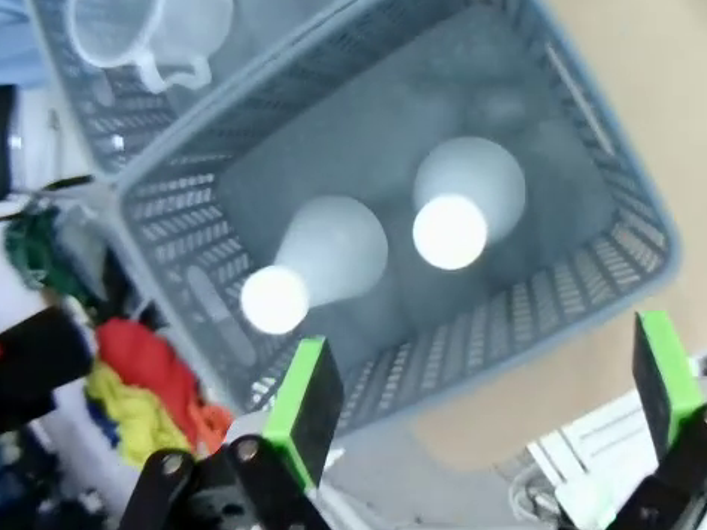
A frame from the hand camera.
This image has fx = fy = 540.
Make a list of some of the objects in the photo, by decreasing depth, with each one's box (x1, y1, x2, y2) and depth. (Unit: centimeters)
- red cloth: [95, 318, 198, 446]; 130.3 cm
- yellow cloth: [85, 361, 191, 467]; 124.3 cm

